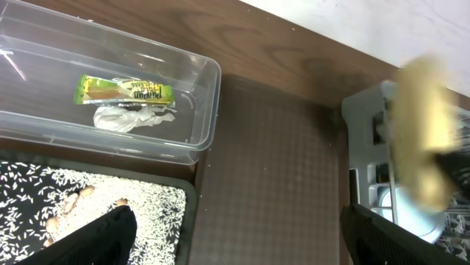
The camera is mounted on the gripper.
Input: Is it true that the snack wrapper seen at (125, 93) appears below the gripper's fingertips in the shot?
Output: No.
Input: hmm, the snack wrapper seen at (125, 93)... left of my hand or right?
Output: Compared with the jaws, the snack wrapper seen at (125, 93) is off to the left.
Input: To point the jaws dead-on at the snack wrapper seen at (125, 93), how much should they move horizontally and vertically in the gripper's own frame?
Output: The in-plane displacement from the gripper axis to the snack wrapper seen at (125, 93) amounts to 6.6 in left and 1.2 in down.
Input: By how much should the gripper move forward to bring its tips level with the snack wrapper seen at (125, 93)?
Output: The forward distance from the fingertips along the gripper's pointing direction to the snack wrapper seen at (125, 93) is 10.8 in.
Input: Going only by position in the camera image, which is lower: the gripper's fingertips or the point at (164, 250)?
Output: The point at (164, 250) is lower in the camera image.
